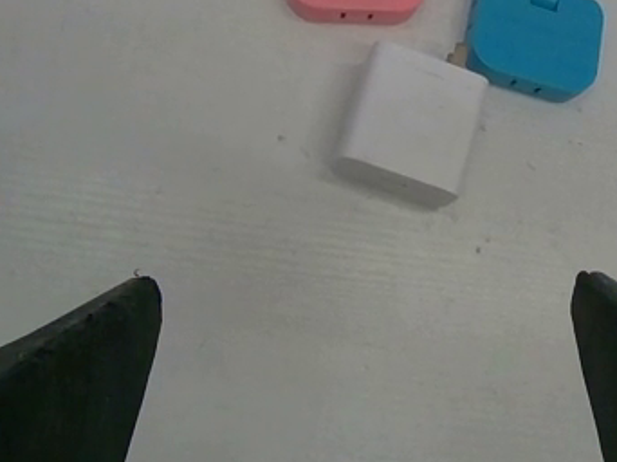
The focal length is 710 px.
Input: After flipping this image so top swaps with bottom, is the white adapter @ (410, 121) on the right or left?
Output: Right.
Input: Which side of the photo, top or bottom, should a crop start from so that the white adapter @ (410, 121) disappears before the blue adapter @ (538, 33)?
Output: Bottom.
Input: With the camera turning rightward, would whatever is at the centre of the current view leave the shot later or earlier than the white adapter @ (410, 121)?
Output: Earlier.
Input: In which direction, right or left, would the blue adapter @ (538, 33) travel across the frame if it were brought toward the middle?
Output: Left.
